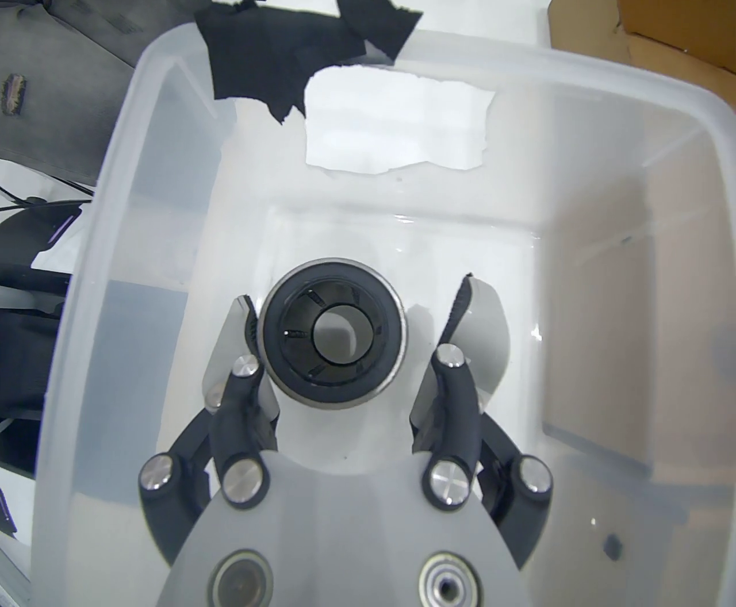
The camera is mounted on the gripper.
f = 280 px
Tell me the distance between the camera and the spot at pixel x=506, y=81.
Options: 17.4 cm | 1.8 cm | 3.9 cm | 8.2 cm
8.2 cm

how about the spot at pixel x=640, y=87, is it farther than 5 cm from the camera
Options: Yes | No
Yes

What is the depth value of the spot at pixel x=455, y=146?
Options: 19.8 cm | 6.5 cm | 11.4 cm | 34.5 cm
11.4 cm

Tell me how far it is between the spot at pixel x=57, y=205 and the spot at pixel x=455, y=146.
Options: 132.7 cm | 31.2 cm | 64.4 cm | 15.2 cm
64.4 cm

